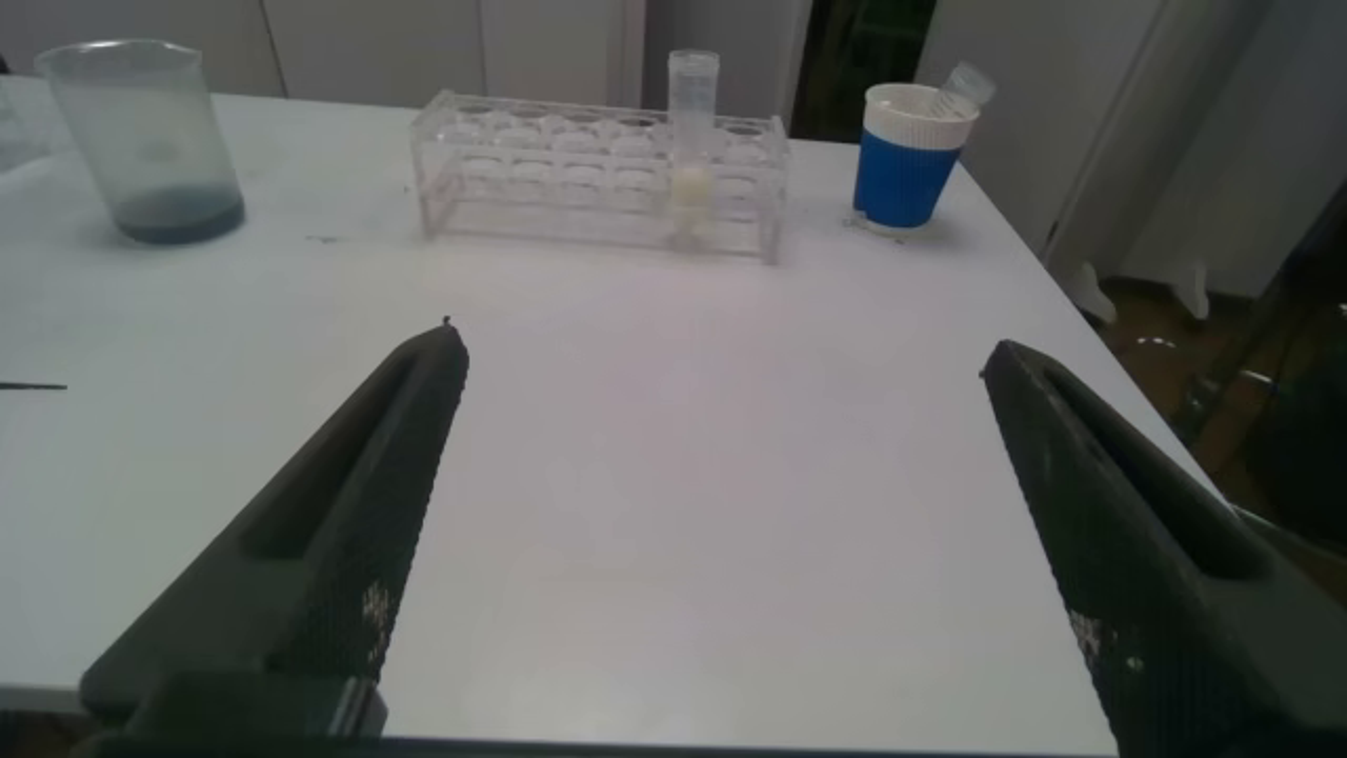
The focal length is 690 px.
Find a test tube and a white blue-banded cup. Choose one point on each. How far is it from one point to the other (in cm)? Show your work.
Test tube: pixel (695, 64), depth ≈ 40.5 cm
White blue-banded cup: pixel (914, 140), depth ≈ 45.4 cm
Offset in the image plane ≈ 15.1 cm
Depth offset = 45.4 − 40.5 = 4.9 cm
Total distance = √(offset in the image plane² + depth offset²) = √(15.1² + 4.9²) = 15.9 cm
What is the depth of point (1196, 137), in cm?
159.1
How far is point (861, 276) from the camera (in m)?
0.454
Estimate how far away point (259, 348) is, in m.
0.355
